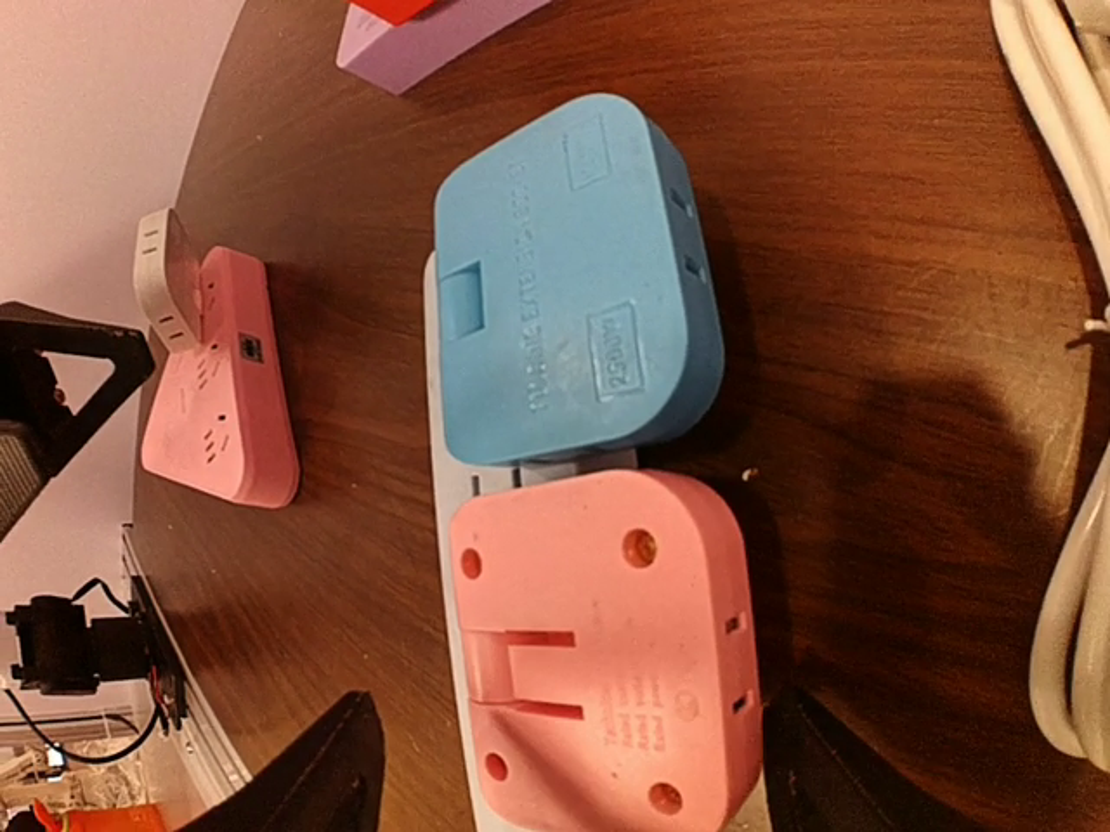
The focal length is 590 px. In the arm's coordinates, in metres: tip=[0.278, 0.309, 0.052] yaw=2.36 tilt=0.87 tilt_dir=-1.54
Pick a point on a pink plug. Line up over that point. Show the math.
Pink plug: pixel (597, 650)
Spot straight below the gripper: (573, 726)
Error right in the picture ≈ 0.009 m
Error up in the picture ≈ 0.017 m
Picture right, in the arm's axes = (cos(yaw), sin(yaw)) = (cos(2.36), sin(2.36)) = (-0.710, 0.704)
Picture up, in the arm's axes = (-sin(yaw), cos(yaw)) = (-0.704, -0.710)
Move = error right × picture right + error up × picture up = 0.009 × (-0.710, 0.704) + 0.017 × (-0.704, -0.710) = (-0.018, -0.006) m
Target = tip + move = (0.278, 0.309) + (-0.018, -0.006) = (0.260, 0.303) m
Distance to move = √((-0.018)² + (-0.006)²) = 0.019 m
Lined up before the move (within 0.02 m)? 0.019 < 0.02, so yes
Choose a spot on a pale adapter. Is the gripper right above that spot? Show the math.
Pale adapter: pixel (160, 269)
Spot straight below the gripper: (573, 726)
Error right in the picture ≈ -0.205 m
Error up in the picture ≈ 0.137 m
Picture right, in the arm's axes = (cos(yaw), sin(yaw)) = (cos(2.36), sin(2.36)) = (-0.710, 0.704)
Picture up, in the arm's axes = (-sin(yaw), cos(yaw)) = (-0.704, -0.710)
Move = error right × picture right + error up × picture up = -0.205 × (-0.710, 0.704) + 0.137 × (-0.704, -0.710) = (0.049, -0.242) m
Target = tip + move = (0.278, 0.309) + (0.049, -0.242) = (0.327, 0.067) m
Distance to move = √(0.049² + (-0.242)²) = 0.247 m
Lined up (within 0.02 m)? 0.247 ≥ 0.02, so no
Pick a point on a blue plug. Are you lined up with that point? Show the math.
Blue plug: pixel (564, 288)
Spot straight below the gripper: (573, 726)
Error right in the picture ≈ 0.004 m
Error up in the picture ≈ 0.076 m
Picture right, in the arm's axes = (cos(yaw), sin(yaw)) = (cos(2.36), sin(2.36)) = (-0.710, 0.704)
Picture up, in the arm's axes = (-sin(yaw), cos(yaw)) = (-0.704, -0.710)
Move = error right × picture right + error up × picture up = 0.004 × (-0.710, 0.704) + 0.076 × (-0.704, -0.710) = (-0.056, -0.051) m
Target = tip + move = (0.278, 0.309) + (-0.056, -0.051) = (0.222, 0.258) m
Distance to move = √((-0.056)² + (-0.051)²) = 0.076 m
Lined up (within 0.02 m)? 0.076 ≥ 0.02, so no
